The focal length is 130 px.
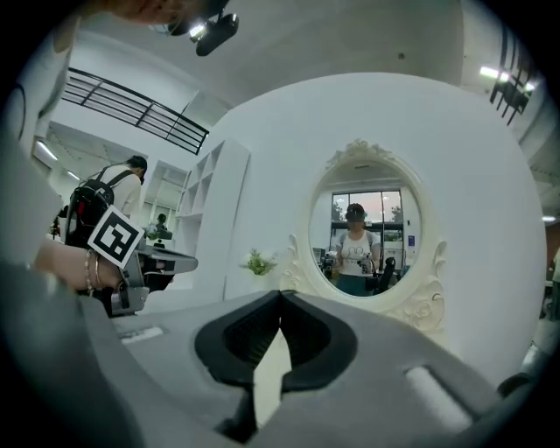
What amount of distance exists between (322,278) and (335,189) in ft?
1.338

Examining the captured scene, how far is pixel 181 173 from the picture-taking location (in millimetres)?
2612

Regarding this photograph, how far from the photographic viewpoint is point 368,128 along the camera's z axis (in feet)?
1.702

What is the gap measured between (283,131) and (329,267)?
1.007m

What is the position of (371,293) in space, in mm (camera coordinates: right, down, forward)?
(339, 262, 409)

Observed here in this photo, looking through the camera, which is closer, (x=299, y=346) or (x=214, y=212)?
(x=299, y=346)

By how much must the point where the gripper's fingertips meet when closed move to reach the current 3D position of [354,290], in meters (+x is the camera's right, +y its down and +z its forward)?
(0.295, 0.206, 0.343)

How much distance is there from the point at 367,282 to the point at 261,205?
2.342 feet

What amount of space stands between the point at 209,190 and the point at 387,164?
1.011 m

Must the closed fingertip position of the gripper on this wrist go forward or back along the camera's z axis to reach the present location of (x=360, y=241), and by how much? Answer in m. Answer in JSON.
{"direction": "forward", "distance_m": 0.383}

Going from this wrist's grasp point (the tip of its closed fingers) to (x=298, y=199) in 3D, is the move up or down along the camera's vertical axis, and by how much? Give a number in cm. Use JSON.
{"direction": "up", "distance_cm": 18.5}

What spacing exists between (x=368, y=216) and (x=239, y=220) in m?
0.819

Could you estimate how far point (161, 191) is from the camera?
115.34 inches

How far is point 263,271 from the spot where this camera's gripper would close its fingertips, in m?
0.533

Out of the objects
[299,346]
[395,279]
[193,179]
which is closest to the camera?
[299,346]

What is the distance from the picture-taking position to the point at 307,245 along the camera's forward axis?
22.36 inches

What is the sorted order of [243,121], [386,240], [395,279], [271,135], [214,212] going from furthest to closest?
[243,121] > [271,135] > [214,212] > [386,240] > [395,279]

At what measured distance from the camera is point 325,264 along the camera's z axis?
21.27 inches

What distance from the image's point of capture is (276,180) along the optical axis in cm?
81.6

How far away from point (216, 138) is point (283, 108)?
1.696 m

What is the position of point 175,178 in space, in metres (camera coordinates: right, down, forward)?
(-2.785, -1.189, 2.823)

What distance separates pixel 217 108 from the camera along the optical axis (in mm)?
3384

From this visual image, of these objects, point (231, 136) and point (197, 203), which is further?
point (231, 136)

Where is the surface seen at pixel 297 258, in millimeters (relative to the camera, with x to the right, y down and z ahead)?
(69, 154, 578)

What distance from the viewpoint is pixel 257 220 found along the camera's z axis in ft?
2.728

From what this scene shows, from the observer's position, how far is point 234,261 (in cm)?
88.4

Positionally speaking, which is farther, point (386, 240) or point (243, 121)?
point (243, 121)
